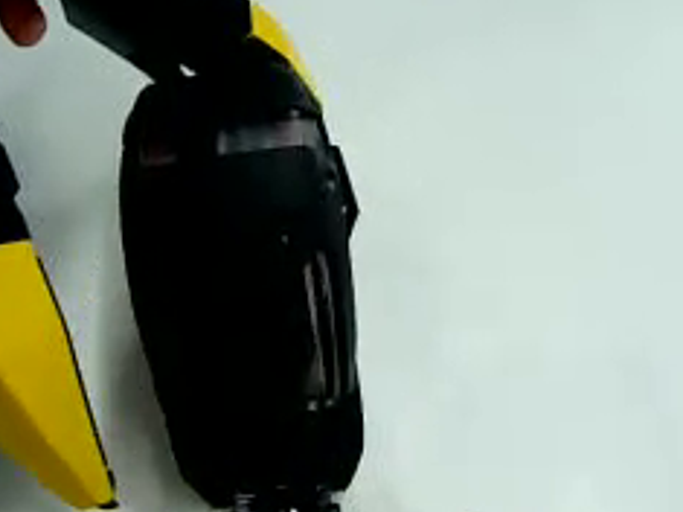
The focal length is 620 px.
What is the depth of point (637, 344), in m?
0.172
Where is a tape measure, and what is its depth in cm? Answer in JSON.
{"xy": [245, 272], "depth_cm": 11.4}
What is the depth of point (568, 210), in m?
0.211
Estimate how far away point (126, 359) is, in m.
0.181
